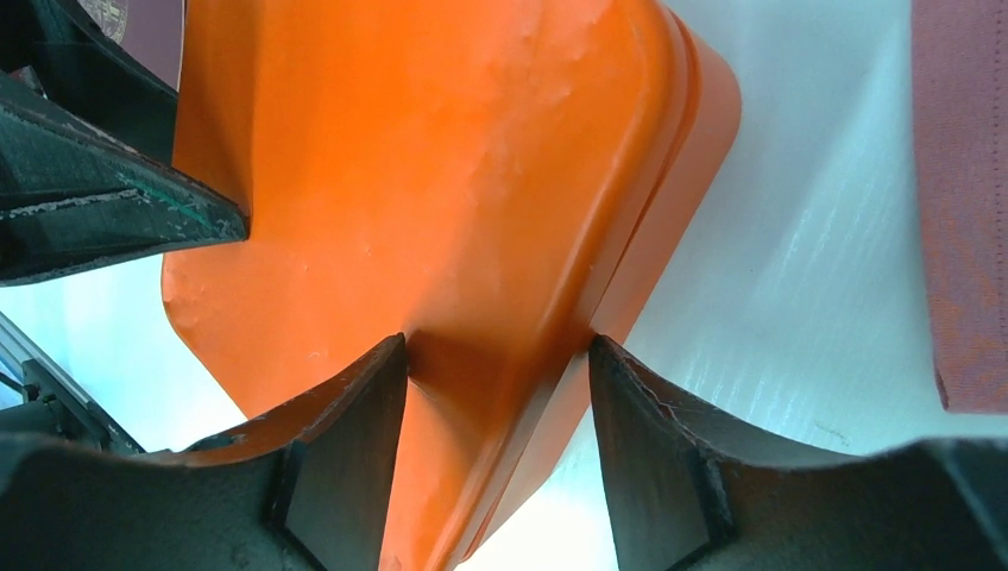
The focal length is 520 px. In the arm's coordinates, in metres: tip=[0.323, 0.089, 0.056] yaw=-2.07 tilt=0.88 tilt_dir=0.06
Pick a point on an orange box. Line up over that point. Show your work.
Orange box: at (464, 148)
Where the gripper would land: (495, 345)
Error right in the picture ≈ -0.001 m
Error up in the picture ≈ 0.054 m
Picture right, in the arm's axes = (cos(yaw), sin(yaw)) = (cos(-2.07), sin(-2.07)) = (-0.479, -0.878)
Picture up, in the arm's axes = (-sin(yaw), cos(yaw)) = (0.878, -0.479)
Move = error right * picture right + error up * picture up = -0.001 * (-0.479, -0.878) + 0.054 * (0.878, -0.479) = (0.048, -0.025) m
New position = tip + move = (0.323, 0.089) + (0.048, -0.025) = (0.371, 0.064) m
Distance to move = sqrt(0.048^2 + (-0.025)^2) = 0.054 m
Lined up before moving (within 0.02 m)? 0.054 >= 0.02, so no
